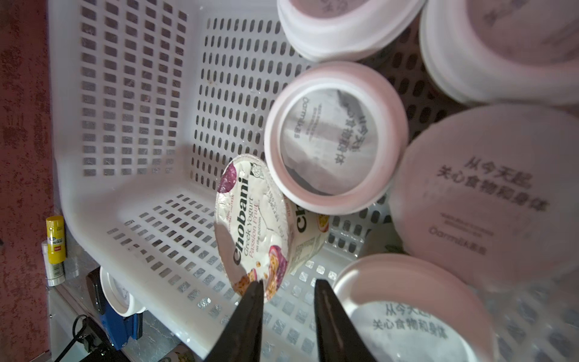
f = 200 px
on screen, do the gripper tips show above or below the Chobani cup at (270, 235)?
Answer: Below.
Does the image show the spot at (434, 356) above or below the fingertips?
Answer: Below.
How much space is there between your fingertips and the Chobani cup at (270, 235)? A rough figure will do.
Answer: About 4cm.
